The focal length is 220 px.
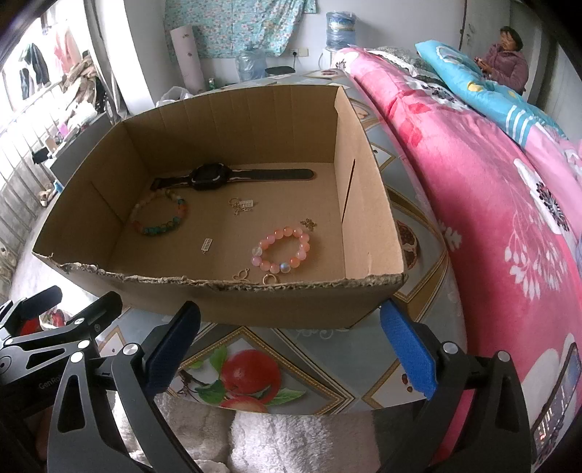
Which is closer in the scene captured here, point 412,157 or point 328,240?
point 328,240

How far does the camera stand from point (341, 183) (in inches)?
8.98

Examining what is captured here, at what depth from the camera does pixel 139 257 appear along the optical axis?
224mm

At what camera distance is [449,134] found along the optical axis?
27.3 cm

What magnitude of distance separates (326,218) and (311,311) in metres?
0.137

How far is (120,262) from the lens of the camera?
221 millimetres

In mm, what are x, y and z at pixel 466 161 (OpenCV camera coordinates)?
(261, -117, 237)

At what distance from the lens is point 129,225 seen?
9.89 inches

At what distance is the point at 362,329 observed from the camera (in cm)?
17.2

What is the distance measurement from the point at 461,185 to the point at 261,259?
0.924 feet

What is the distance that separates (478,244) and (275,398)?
275mm

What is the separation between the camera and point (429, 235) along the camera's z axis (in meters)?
0.215

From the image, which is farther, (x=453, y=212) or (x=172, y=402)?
(x=453, y=212)

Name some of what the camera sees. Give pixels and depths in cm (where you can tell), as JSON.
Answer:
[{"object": "open cardboard box", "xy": [367, 175], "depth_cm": 12.7}, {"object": "multicolour bead bracelet", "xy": [160, 215]}, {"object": "pink bead bracelet", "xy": [282, 249]}, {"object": "pink floral quilt", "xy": [491, 182]}, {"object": "person", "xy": [509, 62]}, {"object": "table", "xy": [255, 364], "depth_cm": 16.1}]

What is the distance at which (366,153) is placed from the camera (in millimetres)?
127

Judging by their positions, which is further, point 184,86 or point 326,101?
point 184,86

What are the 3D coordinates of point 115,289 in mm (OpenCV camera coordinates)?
(-118, 33, 117)

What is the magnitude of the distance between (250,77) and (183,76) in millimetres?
607
